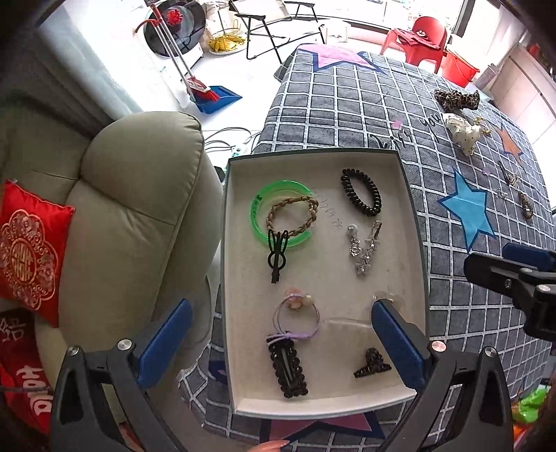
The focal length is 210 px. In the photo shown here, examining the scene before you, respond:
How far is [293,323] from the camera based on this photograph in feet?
0.704

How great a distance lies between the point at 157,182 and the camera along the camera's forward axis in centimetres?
36.8

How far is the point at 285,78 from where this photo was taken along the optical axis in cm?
32.4

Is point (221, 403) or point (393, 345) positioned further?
point (221, 403)

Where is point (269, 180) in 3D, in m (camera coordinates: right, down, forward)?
(-0.013, -0.070, 0.255)

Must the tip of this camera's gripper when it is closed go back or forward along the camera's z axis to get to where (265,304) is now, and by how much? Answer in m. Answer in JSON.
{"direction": "forward", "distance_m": 0.091}

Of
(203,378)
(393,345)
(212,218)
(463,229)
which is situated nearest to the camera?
(393,345)

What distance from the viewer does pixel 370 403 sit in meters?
0.163

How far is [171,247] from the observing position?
0.438 metres

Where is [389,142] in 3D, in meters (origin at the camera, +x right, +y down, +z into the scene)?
(0.158, -0.138, 0.261)

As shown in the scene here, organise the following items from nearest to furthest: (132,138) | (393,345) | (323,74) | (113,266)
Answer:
(393,345), (323,74), (113,266), (132,138)

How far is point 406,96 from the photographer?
0.955 ft

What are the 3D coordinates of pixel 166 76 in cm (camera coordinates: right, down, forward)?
(-59.7, -84.2, 76.5)

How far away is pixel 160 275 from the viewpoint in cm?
43.0

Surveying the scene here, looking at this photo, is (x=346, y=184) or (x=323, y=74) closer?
(x=346, y=184)

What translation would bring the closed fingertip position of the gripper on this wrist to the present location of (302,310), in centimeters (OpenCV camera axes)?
(2.4, 4.2, 8.6)

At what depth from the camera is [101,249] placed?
1.160ft

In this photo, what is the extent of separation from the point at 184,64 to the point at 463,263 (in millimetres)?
1281

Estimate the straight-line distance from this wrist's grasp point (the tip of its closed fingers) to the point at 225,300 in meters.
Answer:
0.094

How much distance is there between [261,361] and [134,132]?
537mm

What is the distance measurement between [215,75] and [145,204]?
4.444ft

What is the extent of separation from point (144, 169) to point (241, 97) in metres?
0.969

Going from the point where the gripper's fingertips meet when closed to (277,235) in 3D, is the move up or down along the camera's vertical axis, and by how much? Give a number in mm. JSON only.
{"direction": "up", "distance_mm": 37}

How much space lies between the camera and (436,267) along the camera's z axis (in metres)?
0.215

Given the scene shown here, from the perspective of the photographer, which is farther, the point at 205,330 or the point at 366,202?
the point at 205,330

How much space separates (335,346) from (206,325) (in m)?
0.735

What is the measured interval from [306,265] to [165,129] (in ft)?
1.338
